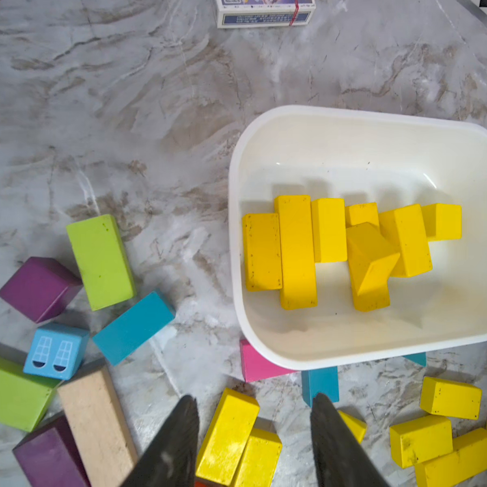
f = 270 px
Q: Is the list [the short yellow block at column 448, row 398, the small teal cube at column 59, row 345] already sorted by image x from smallest to largest, with x growing rightward?
A: no
Q: After releasing the short yellow block at column 448, row 398, which way in the camera image should the wrist move to get to the small teal cube at column 59, row 345, right or left?
A: left
Q: Pulled directly away from the camera, would the short yellow block at column 448, row 398 lead the way ahead of the small teal cube at column 59, row 345?
A: yes
